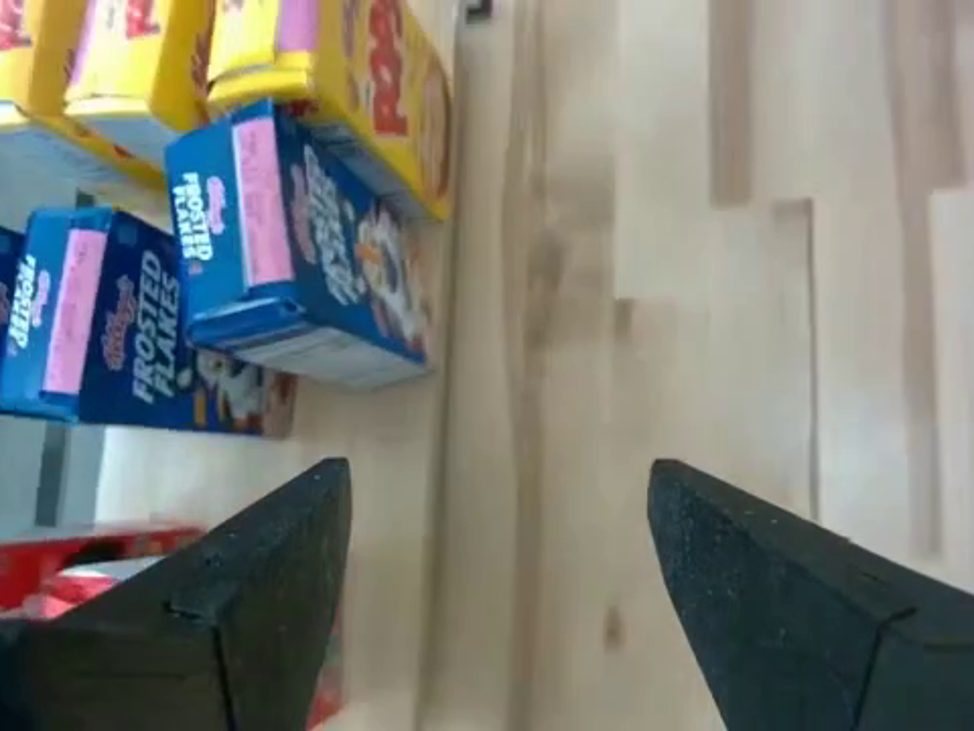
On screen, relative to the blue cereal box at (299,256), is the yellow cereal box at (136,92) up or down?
Up
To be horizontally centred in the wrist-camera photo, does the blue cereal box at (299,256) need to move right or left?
Right
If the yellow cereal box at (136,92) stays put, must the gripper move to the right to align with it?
No
